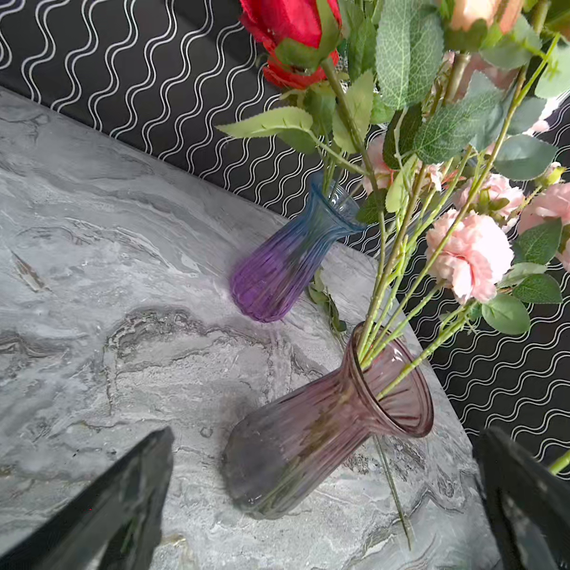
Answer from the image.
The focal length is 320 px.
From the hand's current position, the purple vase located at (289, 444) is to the left.
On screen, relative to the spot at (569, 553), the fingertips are higher.
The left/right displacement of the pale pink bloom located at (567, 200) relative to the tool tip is 20.6 cm right.
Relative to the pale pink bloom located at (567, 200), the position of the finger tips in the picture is lower.
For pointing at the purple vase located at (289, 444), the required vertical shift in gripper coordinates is down.
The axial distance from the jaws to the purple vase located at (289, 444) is 12.9 cm.
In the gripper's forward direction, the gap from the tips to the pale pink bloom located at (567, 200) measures 20.6 cm.
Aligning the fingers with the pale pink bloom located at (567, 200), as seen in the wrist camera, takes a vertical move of 1.5 cm up.
